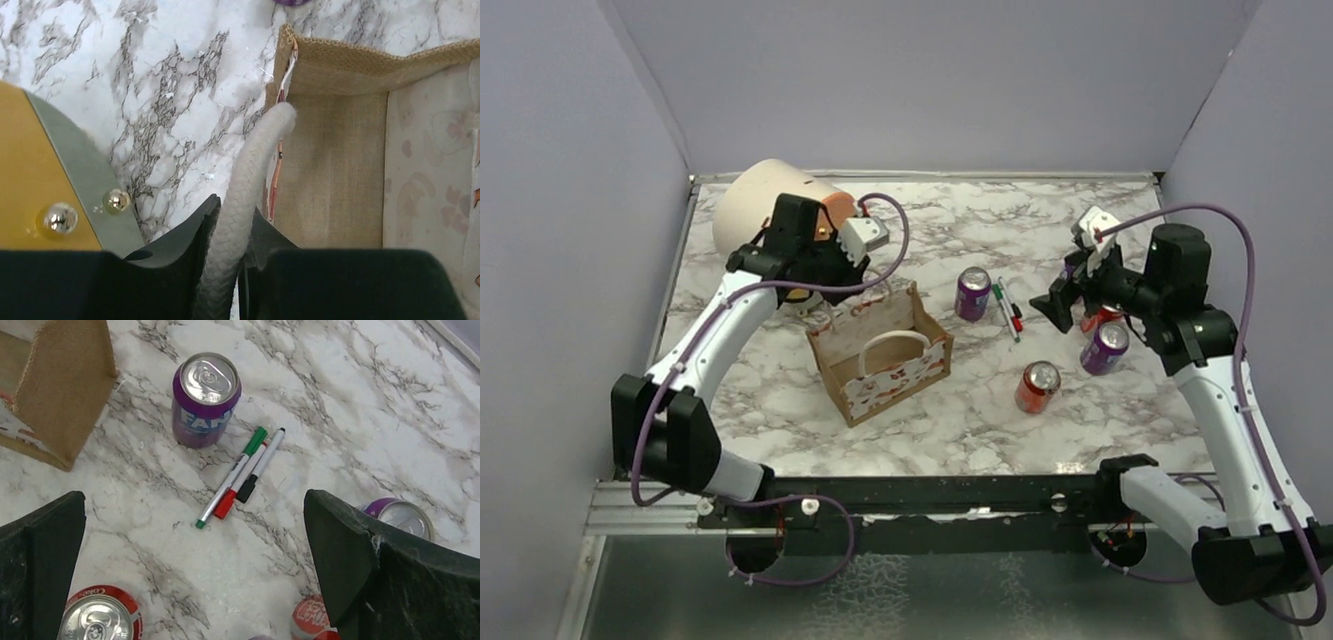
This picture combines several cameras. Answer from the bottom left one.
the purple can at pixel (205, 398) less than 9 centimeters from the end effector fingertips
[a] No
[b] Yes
a
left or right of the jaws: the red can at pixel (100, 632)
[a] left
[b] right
a
